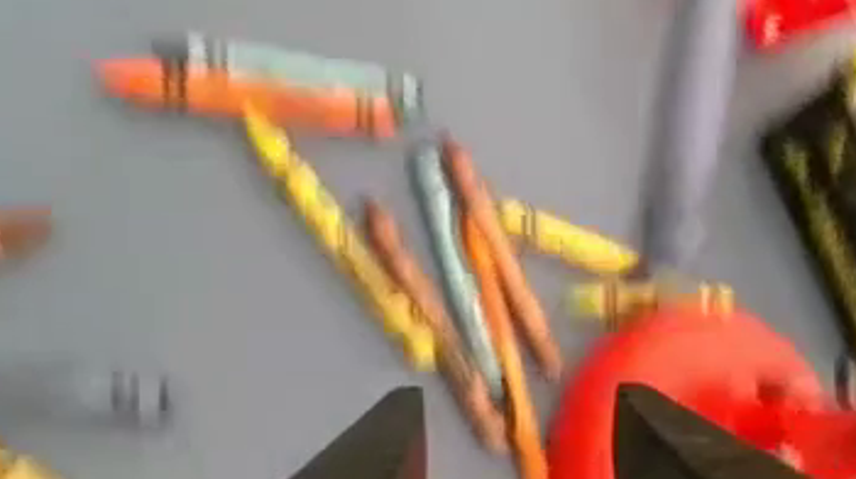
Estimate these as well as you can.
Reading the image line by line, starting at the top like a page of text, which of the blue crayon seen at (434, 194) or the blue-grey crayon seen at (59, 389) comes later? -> the blue-grey crayon
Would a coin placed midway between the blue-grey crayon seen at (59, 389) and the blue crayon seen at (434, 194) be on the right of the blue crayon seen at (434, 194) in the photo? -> no
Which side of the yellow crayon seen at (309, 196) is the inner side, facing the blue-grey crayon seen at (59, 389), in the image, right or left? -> left
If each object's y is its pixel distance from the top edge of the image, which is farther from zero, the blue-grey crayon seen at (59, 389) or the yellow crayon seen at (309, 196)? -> the blue-grey crayon
